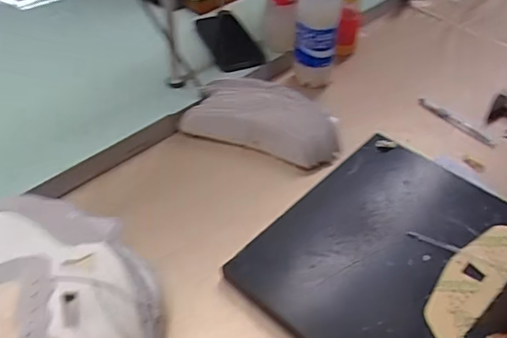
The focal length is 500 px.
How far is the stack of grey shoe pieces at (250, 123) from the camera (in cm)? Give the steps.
Edge pixels: (190, 107), (339, 151)
Real size ≈ 21.8 cm
Apparent size = √((339 - 190)² + (151 - 107)²) = 155 px
Distance = focal length · real size / apparent size = 500 · 21.8 / 155 = 70.3 cm
